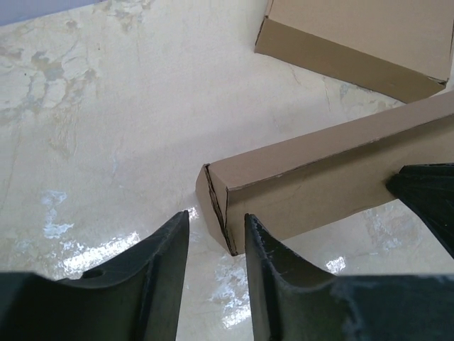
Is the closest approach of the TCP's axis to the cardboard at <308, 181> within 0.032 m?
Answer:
No.
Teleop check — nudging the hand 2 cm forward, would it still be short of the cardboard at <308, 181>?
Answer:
Yes.
